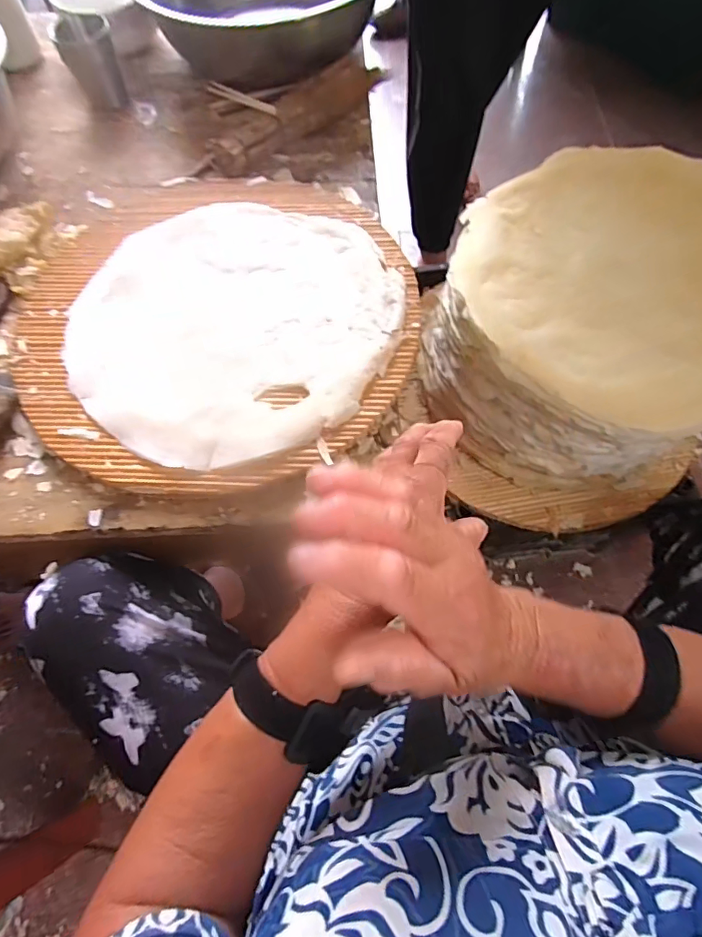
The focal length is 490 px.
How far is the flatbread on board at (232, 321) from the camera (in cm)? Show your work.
Endpoints: (64, 331), (402, 331)
Real size ~ 35.7 cm
Size in pixels = 402 - 64 = 338 px
Depth = focal length * real size / size in pixels = 490 * 35.7 / 338 = 51.8 cm
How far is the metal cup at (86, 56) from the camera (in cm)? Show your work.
Endpoints: (75, 14), (103, 112)
Real size ~ 14.3 cm
Size in pixels = sqrt((103 - 75)**2 + (112 - 14)**2) = 102 px
Depth = focal length * real size / size in pixels = 490 * 14.3 / 102 = 68.7 cm
